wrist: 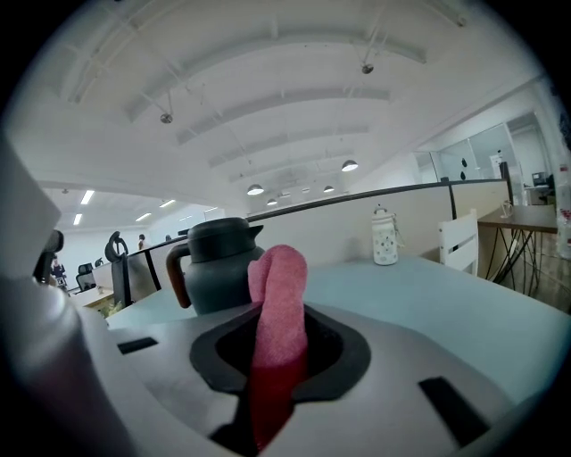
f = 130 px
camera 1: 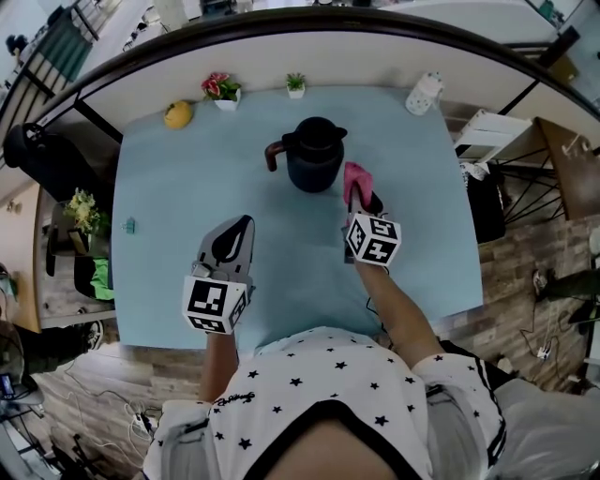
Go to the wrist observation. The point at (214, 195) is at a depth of 4.1 m.
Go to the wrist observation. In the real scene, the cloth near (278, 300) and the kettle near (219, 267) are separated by 0.1 m, point to point.
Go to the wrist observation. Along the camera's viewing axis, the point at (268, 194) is 6.5 m out.
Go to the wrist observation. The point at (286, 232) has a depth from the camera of 0.5 m.
